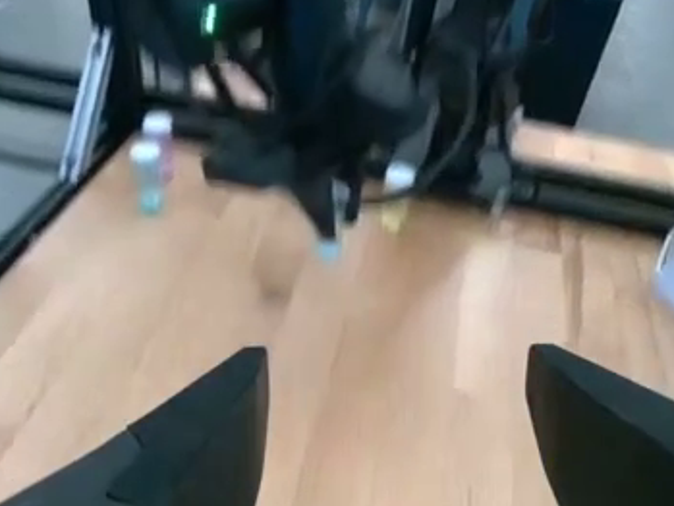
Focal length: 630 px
Tell me how far into the scene point (97, 335) sits, measured from the camera.
(A) 10.3 inches
(B) 36.1 inches
(C) 19.2 inches
-> (C) 19.2 inches
whether point (418, 418) is farther from the viewer than point (230, 22)
(A) No
(B) Yes
-> (B) Yes
Distance from camera: which is greater, point (661, 381) or point (537, 282)?
(A) point (537, 282)
(B) point (661, 381)
-> (A) point (537, 282)
